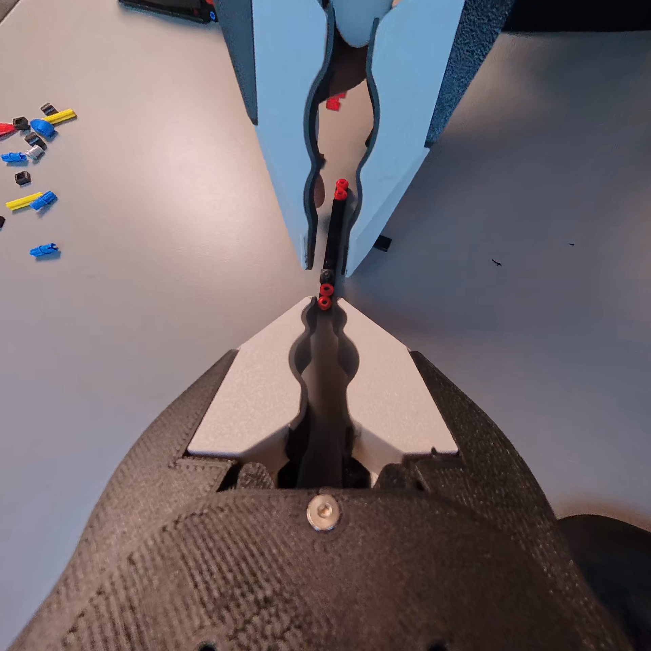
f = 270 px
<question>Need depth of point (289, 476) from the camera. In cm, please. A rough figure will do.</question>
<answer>Approx. 13 cm</answer>
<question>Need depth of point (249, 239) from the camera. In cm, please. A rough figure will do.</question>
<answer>Approx. 17 cm</answer>
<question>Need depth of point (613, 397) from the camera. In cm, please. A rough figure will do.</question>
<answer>Approx. 14 cm</answer>
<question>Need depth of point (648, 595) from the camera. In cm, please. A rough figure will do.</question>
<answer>Approx. 10 cm</answer>
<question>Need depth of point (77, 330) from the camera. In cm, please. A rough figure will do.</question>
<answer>Approx. 16 cm</answer>
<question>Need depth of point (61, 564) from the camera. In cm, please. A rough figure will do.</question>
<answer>Approx. 13 cm</answer>
